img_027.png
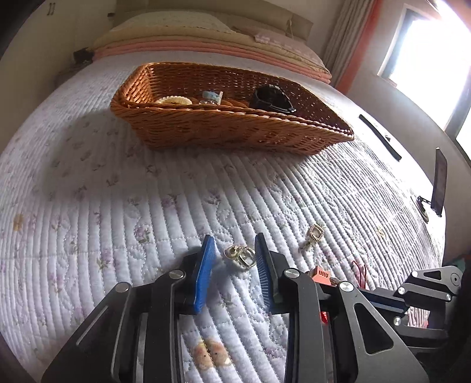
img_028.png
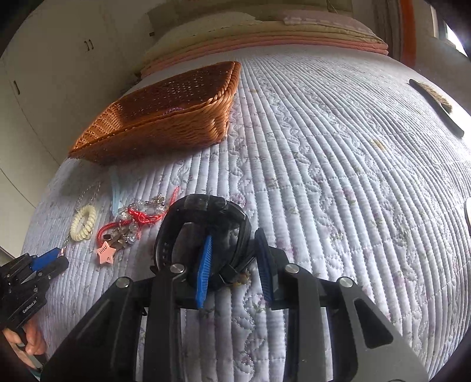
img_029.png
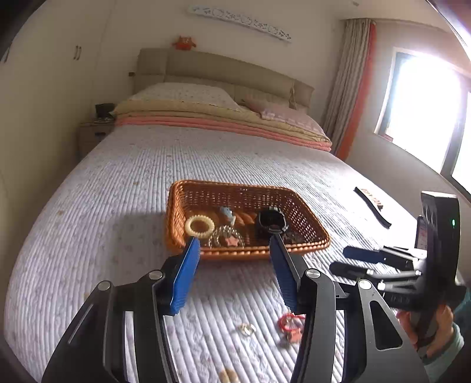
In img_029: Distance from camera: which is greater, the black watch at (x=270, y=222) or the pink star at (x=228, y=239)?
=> The black watch is farther.
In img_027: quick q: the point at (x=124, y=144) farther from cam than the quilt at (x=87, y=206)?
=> yep
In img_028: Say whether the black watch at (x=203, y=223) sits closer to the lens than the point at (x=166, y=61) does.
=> yep
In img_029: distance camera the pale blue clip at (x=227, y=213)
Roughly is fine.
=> I'd say 36 centimeters.
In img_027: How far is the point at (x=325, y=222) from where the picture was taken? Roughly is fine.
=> I'd estimate 17 centimeters.
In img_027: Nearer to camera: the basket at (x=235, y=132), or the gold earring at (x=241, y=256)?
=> That would be the gold earring.
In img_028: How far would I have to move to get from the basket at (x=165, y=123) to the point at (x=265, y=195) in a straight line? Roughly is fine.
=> It comes to 11 centimeters.
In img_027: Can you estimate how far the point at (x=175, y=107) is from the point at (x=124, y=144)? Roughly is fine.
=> I get 9 centimeters.
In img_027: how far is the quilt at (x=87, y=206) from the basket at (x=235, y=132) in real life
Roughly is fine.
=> My estimate is 15 centimeters.
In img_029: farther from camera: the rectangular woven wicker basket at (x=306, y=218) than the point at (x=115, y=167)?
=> nope
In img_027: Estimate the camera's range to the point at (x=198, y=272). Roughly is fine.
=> 8 centimeters.
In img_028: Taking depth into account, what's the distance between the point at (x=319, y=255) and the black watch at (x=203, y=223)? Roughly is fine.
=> It comes to 8 centimeters.
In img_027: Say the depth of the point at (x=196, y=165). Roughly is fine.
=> 17 centimeters or so.
